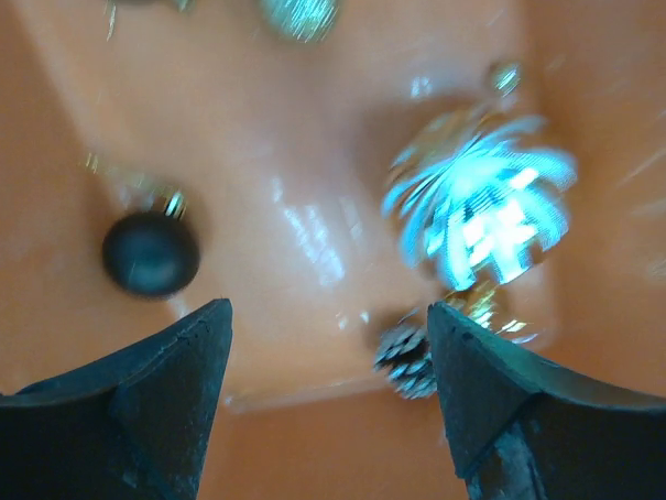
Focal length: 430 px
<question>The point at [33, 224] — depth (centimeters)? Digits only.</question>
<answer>19.0</answer>
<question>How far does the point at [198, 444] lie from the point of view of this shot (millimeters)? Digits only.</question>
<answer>113</answer>
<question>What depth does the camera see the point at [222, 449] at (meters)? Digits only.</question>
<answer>0.259</answer>
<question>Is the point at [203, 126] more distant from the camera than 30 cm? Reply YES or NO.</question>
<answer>NO.</answer>
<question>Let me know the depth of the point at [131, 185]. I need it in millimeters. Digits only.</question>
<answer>232</answer>
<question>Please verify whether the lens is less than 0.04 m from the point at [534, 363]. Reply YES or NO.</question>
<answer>NO.</answer>
